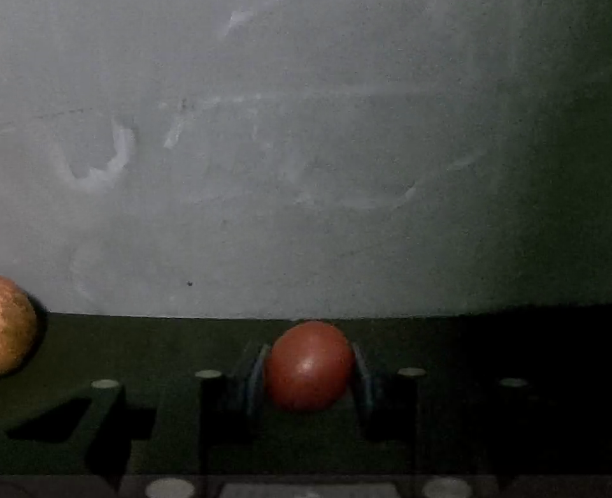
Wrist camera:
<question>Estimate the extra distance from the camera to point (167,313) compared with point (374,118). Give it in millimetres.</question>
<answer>89</answer>
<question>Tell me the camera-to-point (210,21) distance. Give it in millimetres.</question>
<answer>179</answer>
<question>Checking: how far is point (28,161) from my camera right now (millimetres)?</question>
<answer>226</answer>
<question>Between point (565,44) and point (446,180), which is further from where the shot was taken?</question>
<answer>point (446,180)</answer>
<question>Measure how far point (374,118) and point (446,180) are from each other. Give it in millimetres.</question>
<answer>50</answer>
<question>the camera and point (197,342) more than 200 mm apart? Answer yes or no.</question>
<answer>yes</answer>
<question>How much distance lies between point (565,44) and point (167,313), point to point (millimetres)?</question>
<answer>273</answer>
